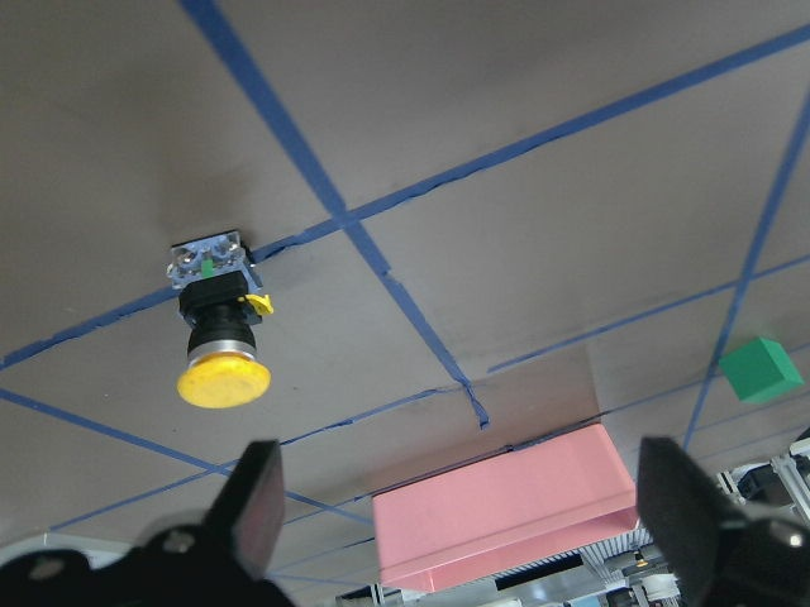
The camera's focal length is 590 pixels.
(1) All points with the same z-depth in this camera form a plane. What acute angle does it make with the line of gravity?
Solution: 32 degrees
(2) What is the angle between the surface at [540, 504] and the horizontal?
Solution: 85 degrees
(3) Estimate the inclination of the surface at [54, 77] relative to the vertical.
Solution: 90 degrees
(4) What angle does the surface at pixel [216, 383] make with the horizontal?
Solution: 5 degrees
